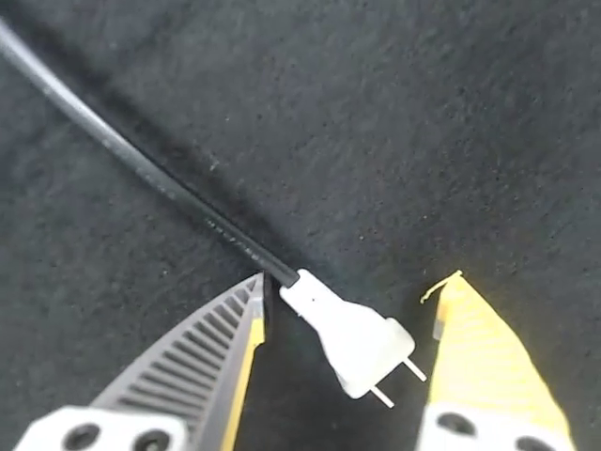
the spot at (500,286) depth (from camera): 13 centimeters
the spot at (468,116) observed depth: 12 centimeters
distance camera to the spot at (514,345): 10 centimeters
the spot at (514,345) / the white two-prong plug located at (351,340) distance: 4 centimeters
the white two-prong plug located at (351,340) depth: 12 centimeters
